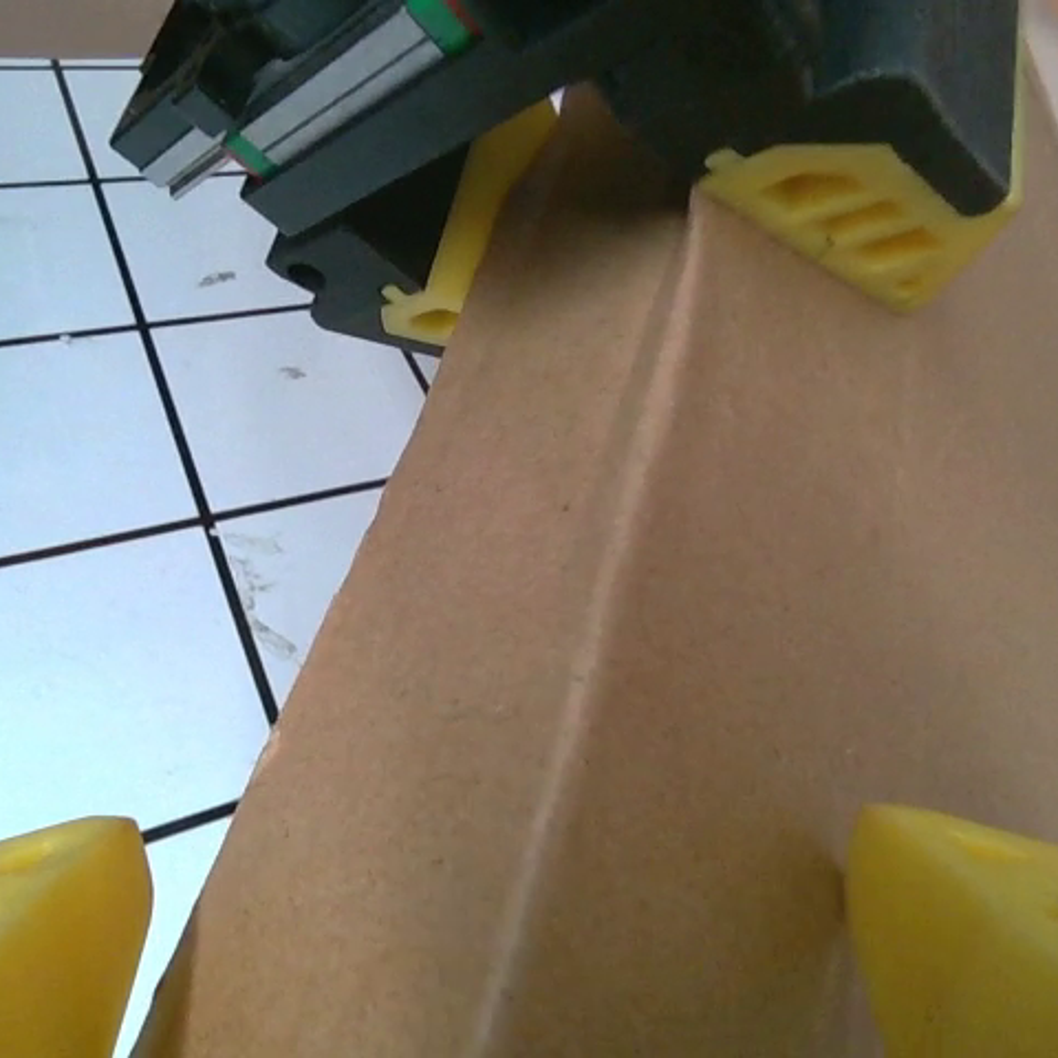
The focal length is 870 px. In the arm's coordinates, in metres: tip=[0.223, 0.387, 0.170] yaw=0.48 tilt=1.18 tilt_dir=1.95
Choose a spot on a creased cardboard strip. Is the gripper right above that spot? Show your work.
Creased cardboard strip: at (695, 664)
Going straight down, the gripper lands at: (492, 859)
Offset right in the picture ≈ 0.016 m
Offset up in the picture ≈ 0.012 m
Picture right, in the arm's axes = (cos(yaw), sin(yaw)) = (cos(0.48), sin(0.48)) = (0.887, 0.462)
Picture up, in the arm's axes = (-sin(yaw), cos(yaw)) = (-0.462, 0.887)
Move = offset right · picture right + offset up · picture up = 0.016 · (0.887, 0.462) + 0.012 · (-0.462, 0.887) = (0.009, 0.018) m
New position = tip + move = (0.223, 0.387) + (0.009, 0.018) = (0.232, 0.405) m
Length of the move = √(0.009² + 0.018²) = 0.02012 m
Lined up (within 0.02 m)? 0.02012 ≥ 0.02, so no
